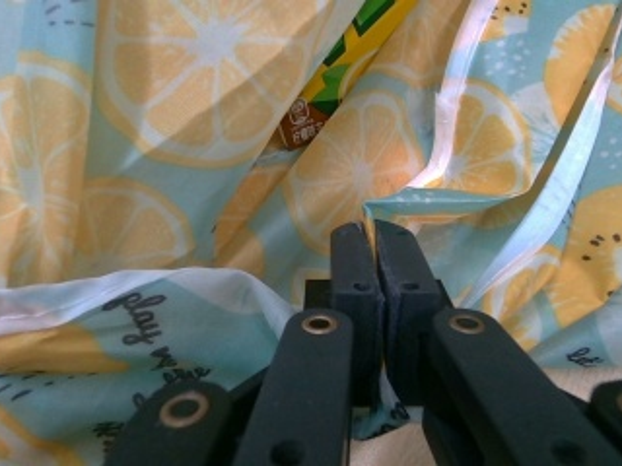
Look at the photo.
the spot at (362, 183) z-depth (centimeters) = 14.2
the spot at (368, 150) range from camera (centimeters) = 14.6
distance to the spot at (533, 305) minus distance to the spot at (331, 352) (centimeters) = 7.0
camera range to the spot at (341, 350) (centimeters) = 6.5
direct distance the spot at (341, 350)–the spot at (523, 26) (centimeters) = 15.9
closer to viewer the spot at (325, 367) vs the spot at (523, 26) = spot at (325, 367)
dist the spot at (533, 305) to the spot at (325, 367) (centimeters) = 10.1
